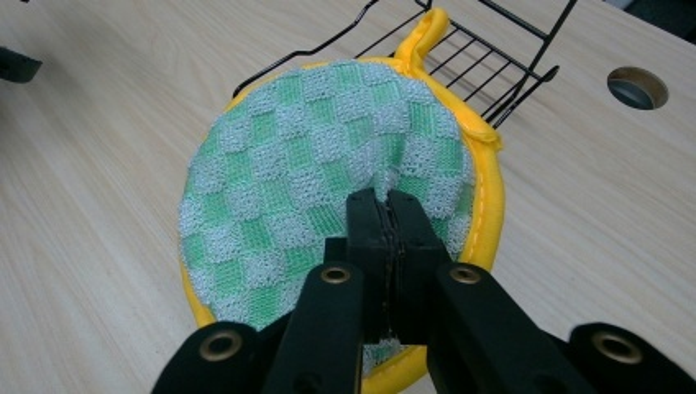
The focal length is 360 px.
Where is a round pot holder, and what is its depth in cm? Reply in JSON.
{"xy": [347, 127], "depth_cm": 13.0}
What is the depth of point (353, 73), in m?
0.142
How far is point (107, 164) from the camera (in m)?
0.292
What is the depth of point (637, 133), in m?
0.290
